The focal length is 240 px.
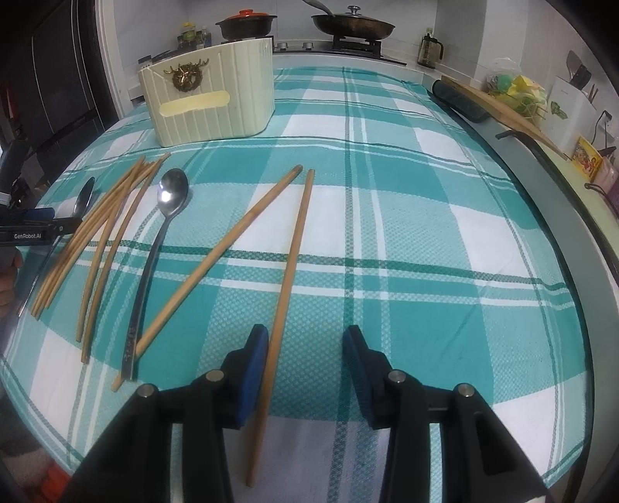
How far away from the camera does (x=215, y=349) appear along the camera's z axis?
0.390ft

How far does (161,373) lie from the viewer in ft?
0.354

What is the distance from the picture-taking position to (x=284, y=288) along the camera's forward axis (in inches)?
5.56

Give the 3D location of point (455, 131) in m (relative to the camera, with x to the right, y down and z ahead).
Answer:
(0.267, -0.242, 0.309)

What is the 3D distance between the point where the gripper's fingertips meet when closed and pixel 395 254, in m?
0.081

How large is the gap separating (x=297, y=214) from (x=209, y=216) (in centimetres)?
7.1

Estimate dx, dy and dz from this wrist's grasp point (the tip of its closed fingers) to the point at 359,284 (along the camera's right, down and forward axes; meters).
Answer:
(0.032, -0.026, 0.014)

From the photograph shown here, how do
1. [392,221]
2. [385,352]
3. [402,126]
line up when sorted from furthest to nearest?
1. [402,126]
2. [392,221]
3. [385,352]

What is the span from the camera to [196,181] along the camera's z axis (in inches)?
8.01

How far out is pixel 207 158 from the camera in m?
0.226

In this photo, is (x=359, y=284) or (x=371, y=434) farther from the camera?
(x=359, y=284)

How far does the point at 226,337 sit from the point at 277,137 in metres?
0.228

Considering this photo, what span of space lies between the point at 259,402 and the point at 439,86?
0.674m

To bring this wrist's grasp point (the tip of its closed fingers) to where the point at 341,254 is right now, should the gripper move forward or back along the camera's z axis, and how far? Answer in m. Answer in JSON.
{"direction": "forward", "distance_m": 0.026}

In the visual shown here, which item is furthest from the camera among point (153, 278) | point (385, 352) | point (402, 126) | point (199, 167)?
point (402, 126)

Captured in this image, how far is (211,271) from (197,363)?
6.0 cm

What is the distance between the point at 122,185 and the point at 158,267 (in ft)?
0.517

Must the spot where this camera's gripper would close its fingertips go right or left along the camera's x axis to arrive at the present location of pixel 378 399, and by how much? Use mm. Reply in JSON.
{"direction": "right", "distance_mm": 23}

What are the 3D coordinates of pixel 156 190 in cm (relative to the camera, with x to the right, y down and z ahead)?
(-15.1, -7.8, 19.7)

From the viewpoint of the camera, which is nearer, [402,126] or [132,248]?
[132,248]

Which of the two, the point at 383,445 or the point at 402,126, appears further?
the point at 402,126

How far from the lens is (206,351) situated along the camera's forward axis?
118 mm

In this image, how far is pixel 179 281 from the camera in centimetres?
14.2

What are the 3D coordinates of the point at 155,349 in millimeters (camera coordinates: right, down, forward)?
(-89, 49, 115)

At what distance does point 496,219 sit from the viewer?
180 mm

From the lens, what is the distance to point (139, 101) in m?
0.563

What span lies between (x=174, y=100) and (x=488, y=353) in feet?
1.257
